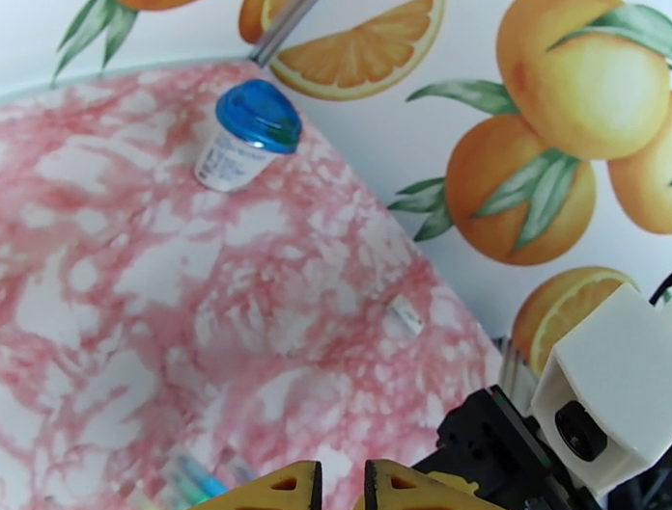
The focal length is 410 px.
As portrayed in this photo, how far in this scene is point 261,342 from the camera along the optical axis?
375 millimetres

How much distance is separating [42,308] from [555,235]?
27.75 inches

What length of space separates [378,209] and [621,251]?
16.98 inches

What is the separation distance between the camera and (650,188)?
1.642 ft

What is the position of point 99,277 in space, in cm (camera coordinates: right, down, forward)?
(-19.7, 1.6, 29.9)

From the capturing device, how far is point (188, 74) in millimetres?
522

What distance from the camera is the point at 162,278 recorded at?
34.1 centimetres

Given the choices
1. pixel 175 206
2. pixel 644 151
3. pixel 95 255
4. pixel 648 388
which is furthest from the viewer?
pixel 644 151

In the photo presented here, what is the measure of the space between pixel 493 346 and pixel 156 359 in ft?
1.882

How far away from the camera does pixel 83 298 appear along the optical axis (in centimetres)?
27.8

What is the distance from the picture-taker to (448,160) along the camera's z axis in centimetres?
65.9

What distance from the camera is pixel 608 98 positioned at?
0.483m

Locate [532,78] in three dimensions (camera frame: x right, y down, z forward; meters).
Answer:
(0.303, -0.280, 0.537)

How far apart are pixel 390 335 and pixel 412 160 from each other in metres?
0.327

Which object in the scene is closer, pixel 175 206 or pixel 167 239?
pixel 167 239

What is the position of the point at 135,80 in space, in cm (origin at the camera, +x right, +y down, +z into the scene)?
(-25.9, -22.8, 44.3)

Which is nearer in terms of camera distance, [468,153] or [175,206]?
[175,206]

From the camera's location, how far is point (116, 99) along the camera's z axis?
0.406 meters

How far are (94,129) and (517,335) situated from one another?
2.486 ft

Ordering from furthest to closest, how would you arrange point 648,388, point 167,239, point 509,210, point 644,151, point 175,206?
1. point 509,210
2. point 644,151
3. point 175,206
4. point 167,239
5. point 648,388

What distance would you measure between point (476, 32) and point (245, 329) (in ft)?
1.811

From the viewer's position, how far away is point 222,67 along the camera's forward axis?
58.7 cm

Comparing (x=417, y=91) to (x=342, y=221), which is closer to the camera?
(x=342, y=221)
